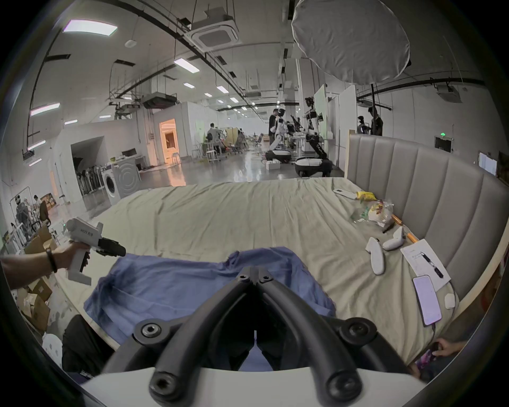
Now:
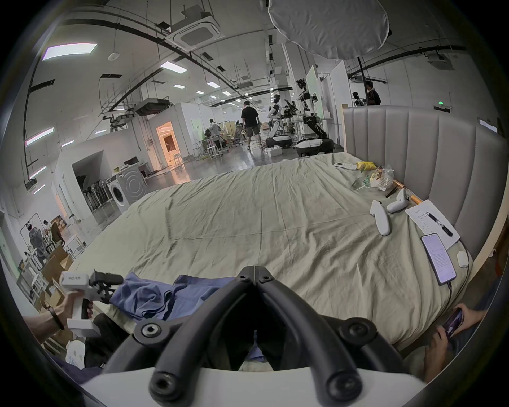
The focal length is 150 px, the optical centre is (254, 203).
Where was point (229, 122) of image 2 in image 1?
[232, 129]
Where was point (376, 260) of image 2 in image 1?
[366, 301]
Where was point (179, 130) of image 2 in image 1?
[181, 129]
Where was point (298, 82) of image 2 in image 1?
[307, 99]
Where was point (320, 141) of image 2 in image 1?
[320, 161]
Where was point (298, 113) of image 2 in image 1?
[302, 130]
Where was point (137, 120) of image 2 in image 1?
[142, 112]
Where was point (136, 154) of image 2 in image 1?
[135, 145]
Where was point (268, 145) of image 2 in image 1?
[267, 157]
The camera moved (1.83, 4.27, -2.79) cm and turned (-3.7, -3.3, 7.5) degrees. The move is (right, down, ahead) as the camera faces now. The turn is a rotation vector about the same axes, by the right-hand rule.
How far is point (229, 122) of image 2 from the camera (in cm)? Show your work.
In image 1: (232, 129)
Lens distortion: too large to triangulate
Depth by eye: about 630.3 cm
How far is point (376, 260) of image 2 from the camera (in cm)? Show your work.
In image 1: (366, 301)
Lens distortion: too large to triangulate
Depth by eye: about 26.3 cm
